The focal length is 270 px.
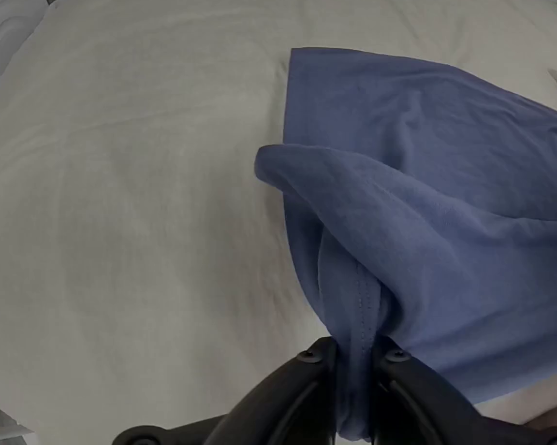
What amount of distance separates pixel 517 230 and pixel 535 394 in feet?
0.566

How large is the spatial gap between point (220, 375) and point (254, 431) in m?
0.160

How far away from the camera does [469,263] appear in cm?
18.0

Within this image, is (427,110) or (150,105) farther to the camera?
(150,105)

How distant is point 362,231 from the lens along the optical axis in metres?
0.114

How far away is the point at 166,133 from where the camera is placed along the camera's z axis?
26.7cm

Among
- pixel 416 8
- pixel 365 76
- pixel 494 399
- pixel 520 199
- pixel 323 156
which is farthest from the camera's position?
pixel 416 8

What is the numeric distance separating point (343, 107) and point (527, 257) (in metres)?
0.228

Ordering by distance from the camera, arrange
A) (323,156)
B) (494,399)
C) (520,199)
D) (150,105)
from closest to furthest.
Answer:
(323,156) → (494,399) → (520,199) → (150,105)

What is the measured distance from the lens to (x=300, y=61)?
279 mm

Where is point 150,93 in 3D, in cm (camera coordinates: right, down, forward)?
(-16.1, -14.8, 29.1)

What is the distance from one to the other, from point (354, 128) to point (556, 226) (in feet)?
0.766

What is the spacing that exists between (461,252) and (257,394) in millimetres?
191

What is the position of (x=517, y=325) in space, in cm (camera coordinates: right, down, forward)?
(18.8, 8.9, 15.4)

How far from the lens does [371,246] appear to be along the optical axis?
0.363 feet

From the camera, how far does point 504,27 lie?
312 millimetres

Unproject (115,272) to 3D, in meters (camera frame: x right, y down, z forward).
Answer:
(-0.152, 0.044, 0.228)

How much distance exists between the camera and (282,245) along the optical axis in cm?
21.9

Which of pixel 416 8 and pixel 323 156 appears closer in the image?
pixel 323 156

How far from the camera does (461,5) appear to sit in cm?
33.6

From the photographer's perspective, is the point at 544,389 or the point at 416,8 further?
the point at 416,8

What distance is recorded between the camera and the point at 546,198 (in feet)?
0.630

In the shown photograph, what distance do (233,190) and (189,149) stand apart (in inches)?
2.66
